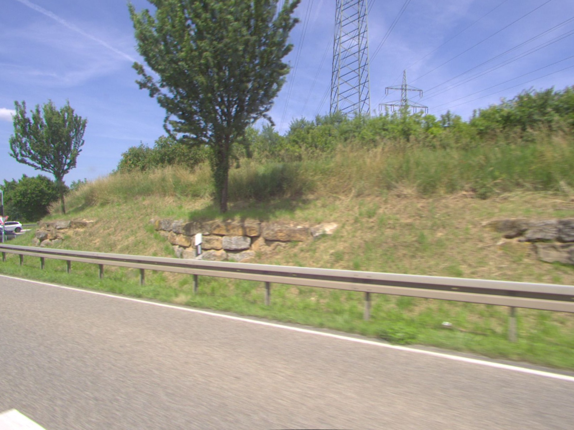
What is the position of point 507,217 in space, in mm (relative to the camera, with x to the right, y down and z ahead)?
(4747, 52, 7286)

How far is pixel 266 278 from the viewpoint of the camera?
6449mm

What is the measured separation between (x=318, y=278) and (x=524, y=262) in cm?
398

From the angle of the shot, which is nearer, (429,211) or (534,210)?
(534,210)

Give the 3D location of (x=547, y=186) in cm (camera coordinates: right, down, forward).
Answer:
(619, -66, 800)

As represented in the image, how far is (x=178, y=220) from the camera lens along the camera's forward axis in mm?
12074

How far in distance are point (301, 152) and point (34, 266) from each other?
1084cm

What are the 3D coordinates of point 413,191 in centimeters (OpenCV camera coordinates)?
(360, -65, 983)

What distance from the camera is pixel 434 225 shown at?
8.34m

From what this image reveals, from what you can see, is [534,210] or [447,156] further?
[447,156]

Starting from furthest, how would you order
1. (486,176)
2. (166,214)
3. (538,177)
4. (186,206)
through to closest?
1. (186,206)
2. (166,214)
3. (486,176)
4. (538,177)

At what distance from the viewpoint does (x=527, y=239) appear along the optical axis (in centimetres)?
652

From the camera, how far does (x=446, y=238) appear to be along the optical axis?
7.80m

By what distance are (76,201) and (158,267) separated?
17.8 metres

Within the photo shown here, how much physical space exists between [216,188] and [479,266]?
33.0ft

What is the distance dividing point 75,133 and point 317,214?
15688 millimetres

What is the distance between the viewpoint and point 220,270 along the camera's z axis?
283 inches

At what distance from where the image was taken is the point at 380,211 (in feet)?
31.8

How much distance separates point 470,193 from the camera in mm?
8937

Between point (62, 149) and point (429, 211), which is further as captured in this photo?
point (62, 149)

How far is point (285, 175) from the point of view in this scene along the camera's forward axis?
41.6 ft

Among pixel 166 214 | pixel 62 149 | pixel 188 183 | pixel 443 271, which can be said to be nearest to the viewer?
pixel 443 271

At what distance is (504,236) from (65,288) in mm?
10054
